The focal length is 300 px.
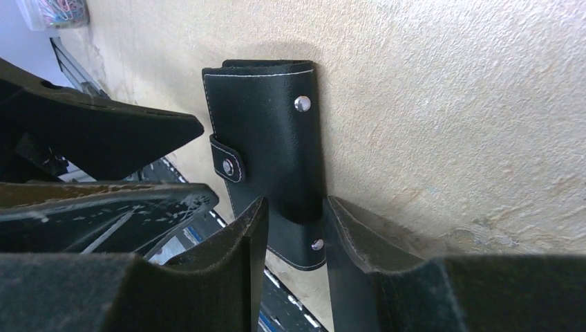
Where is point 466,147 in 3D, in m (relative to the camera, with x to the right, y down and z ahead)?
(0.053, -0.007, 0.094)

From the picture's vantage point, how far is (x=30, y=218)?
0.11 meters

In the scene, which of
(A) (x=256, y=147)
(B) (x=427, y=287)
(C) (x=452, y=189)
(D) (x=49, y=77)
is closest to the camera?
(B) (x=427, y=287)

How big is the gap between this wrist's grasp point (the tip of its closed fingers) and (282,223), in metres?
0.02

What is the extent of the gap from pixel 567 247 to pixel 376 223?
0.212 ft

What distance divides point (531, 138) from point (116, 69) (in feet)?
1.28

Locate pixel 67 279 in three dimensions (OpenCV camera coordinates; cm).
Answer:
(-2.5, 1.2, 3.2)

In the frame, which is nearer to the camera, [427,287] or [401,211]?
[427,287]

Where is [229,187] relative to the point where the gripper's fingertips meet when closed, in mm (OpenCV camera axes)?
(-40, -5, 32)

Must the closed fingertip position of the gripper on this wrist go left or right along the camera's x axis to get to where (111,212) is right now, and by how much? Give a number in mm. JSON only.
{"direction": "left", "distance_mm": 74}

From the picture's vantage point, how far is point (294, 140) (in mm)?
129

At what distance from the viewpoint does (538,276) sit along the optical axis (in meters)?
0.03

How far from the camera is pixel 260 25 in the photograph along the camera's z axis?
143 mm

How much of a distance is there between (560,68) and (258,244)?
0.10 m

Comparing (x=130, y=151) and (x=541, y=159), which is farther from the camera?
(x=130, y=151)

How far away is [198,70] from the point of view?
203 millimetres

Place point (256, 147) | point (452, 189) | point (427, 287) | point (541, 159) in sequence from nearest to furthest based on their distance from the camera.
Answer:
point (427, 287), point (541, 159), point (452, 189), point (256, 147)

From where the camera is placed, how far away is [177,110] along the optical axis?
25.2 centimetres

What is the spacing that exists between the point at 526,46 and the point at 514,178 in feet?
0.12

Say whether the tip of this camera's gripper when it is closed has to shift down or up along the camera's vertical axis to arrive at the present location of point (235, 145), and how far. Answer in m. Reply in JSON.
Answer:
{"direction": "up", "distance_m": 0.029}

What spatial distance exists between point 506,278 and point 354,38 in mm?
98

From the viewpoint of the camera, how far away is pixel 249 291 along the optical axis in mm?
84

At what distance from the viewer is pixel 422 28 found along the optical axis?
9.2 cm

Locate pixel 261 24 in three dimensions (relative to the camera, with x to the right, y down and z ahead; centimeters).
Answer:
(-1.8, -7.0, 14.2)

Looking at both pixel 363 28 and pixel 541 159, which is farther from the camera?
pixel 363 28

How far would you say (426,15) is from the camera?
9.0 centimetres

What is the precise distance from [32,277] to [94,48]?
45.4cm
